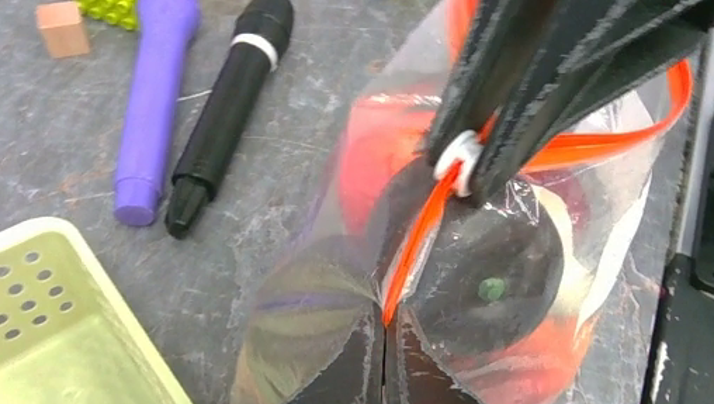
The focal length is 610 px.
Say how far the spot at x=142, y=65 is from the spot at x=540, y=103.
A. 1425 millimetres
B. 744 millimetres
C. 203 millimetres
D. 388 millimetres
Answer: D
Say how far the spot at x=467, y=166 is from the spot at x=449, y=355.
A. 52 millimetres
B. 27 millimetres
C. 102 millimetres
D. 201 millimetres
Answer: A
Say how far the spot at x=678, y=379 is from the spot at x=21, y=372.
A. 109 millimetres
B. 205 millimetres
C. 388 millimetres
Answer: C
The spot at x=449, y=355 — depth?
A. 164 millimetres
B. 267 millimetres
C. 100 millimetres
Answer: A
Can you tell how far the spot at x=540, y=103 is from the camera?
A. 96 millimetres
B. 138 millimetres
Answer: B
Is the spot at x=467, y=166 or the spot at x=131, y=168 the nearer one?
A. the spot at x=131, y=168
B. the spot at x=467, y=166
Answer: B
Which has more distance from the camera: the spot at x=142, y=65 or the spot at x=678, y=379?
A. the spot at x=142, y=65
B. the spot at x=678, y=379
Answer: A
